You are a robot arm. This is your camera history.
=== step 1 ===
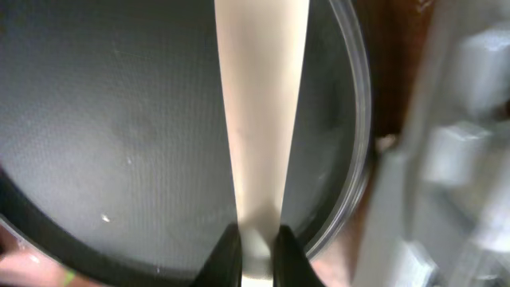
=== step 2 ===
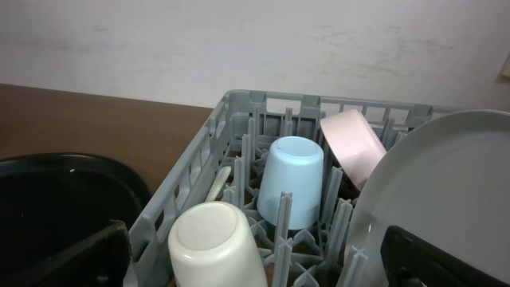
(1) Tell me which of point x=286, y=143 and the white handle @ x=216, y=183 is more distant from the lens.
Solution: white handle @ x=216, y=183
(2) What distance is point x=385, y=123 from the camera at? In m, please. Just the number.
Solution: 0.452
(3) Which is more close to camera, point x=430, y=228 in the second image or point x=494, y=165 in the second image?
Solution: point x=494, y=165 in the second image
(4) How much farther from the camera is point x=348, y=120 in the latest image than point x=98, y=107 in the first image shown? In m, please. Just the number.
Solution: 0.111
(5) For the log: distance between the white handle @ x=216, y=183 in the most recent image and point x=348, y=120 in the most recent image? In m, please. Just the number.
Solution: 0.188
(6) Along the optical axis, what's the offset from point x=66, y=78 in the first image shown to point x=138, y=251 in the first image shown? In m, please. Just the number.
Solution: 0.062
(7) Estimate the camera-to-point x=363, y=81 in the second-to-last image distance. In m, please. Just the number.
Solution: 0.162
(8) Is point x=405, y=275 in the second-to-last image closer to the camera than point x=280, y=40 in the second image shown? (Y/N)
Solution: Y
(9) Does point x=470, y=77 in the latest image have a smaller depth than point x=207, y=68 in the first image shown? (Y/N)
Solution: N
